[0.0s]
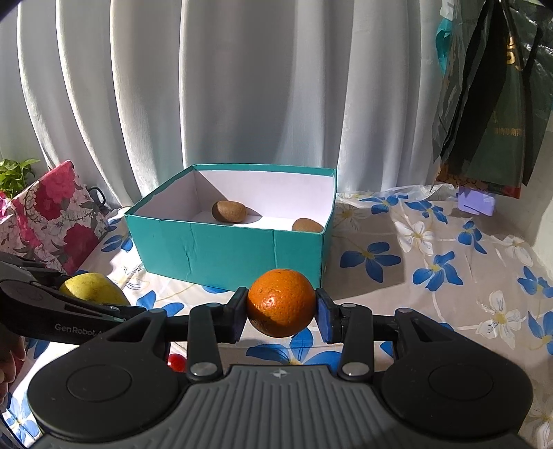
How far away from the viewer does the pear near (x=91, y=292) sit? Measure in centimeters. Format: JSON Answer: {"value_cm": 16.3}
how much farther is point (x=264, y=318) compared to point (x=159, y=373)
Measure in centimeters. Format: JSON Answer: {"value_cm": 6.5}
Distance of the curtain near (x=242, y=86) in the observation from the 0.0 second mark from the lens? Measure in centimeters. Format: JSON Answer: {"value_cm": 45.1}
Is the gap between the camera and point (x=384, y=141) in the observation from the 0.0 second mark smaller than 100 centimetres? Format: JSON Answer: {"value": true}
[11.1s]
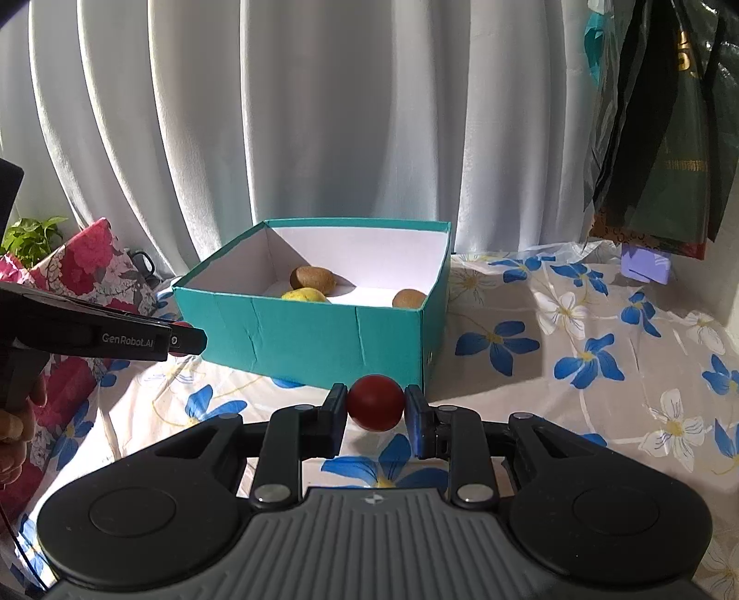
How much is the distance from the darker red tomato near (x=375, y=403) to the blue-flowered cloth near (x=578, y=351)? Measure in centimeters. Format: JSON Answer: {"value_cm": 32.9}
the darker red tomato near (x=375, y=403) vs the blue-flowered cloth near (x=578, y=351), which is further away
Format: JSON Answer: {"value": "blue-flowered cloth"}
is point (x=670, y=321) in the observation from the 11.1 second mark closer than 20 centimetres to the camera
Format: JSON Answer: {"value": false}
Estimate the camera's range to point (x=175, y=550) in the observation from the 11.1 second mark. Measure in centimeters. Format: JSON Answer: {"value_cm": 3.7}
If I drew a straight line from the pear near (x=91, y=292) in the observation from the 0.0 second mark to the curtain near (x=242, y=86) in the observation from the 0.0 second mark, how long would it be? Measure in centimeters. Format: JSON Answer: {"value_cm": 45.1}
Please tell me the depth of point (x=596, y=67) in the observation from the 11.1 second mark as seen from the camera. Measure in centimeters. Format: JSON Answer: {"value_cm": 33.6}
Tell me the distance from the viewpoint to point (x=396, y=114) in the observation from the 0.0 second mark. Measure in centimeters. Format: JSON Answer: {"value_cm": 47.2}
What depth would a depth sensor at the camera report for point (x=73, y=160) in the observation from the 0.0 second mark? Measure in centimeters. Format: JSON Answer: {"value_cm": 51.2}
